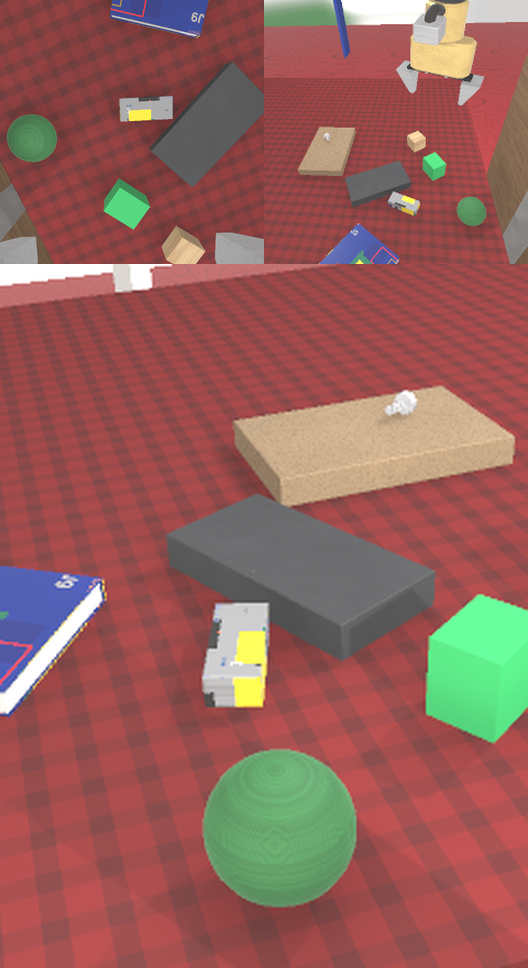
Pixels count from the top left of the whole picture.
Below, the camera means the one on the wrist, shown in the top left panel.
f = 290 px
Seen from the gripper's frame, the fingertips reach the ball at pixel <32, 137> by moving 12.0 cm left, 3.2 cm up and 24.0 cm forward.
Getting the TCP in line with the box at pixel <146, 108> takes 3.1 cm right and 7.0 cm up.
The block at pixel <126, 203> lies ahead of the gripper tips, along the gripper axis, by 26.2 cm.
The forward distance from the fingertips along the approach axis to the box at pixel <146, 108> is 28.8 cm.
